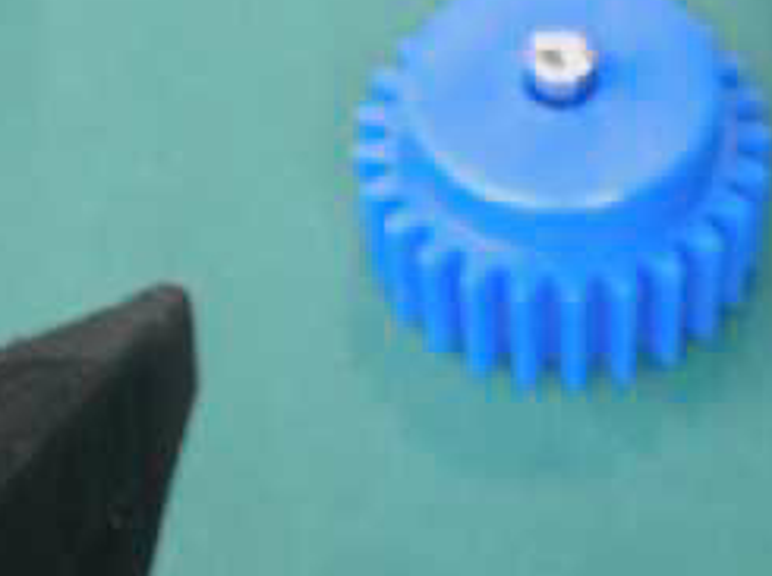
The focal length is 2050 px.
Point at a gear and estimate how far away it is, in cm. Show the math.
Position in the image: (559, 143)
Endpoints: (360, 177), (770, 177)
Apparent size = 770 - 360 = 410 px
Actual size ~ 7.8 cm
Distance = focal length * actual size / apparent size = 2050 * 7.8 / 410 = 39.0 cm
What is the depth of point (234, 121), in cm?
43.3
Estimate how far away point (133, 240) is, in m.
0.415
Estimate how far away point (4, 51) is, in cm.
44.6
